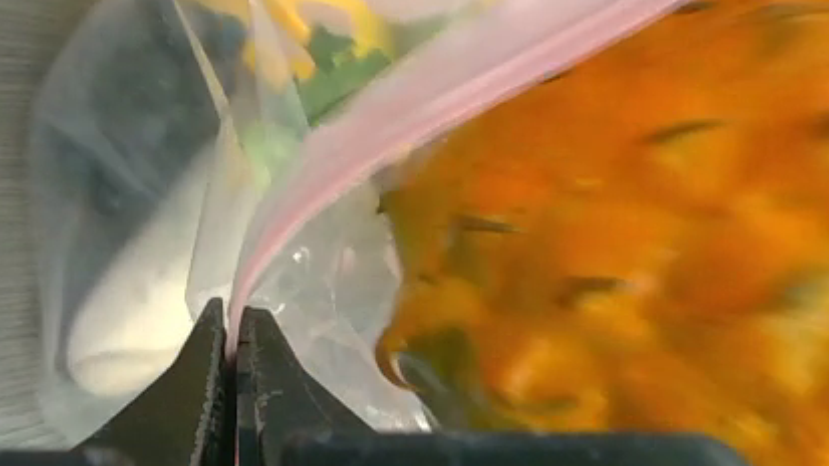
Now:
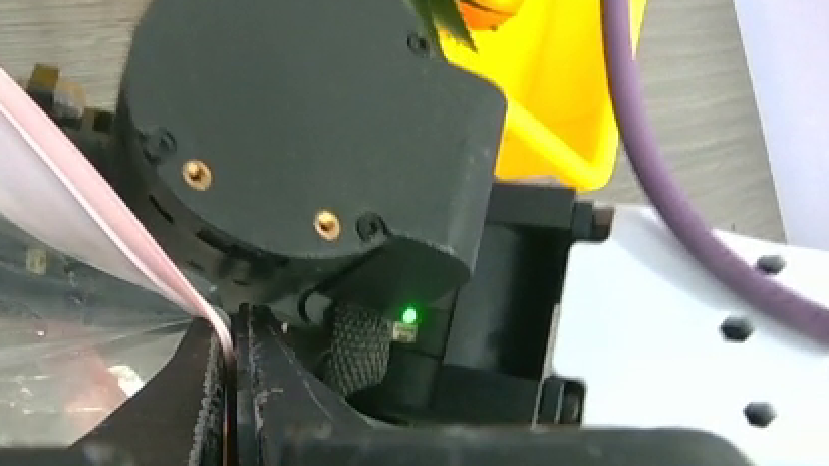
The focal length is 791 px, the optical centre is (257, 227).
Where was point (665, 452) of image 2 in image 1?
on the gripper
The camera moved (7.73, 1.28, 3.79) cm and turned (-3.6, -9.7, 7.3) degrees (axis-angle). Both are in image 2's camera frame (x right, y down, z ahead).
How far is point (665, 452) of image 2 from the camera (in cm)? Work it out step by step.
Same point in image 1: it moves with the camera, so can't triangulate
Depth by eye: about 3.4 cm
